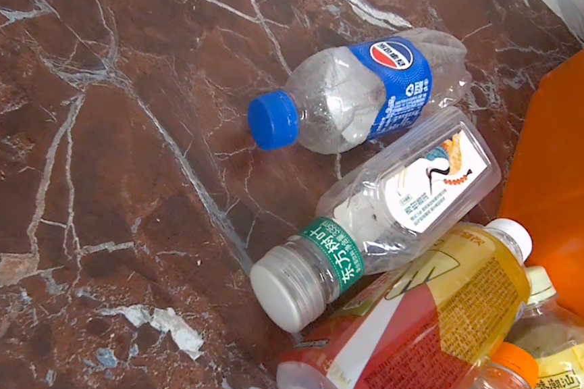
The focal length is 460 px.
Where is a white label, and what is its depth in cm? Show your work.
Pixel: (423, 188)
Opposite edges: (417, 159), (450, 204)
Span in the image = sqrt((450 - 417)^2 + (204 - 159)^2) = 56 px
True span ≈ 3.0 cm
Depth = focal length * true span / span in the image = 460 * 3.0 / 56 = 24.6 cm
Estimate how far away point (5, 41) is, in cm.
25.1
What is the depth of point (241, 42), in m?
0.312
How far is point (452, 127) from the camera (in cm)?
27.6
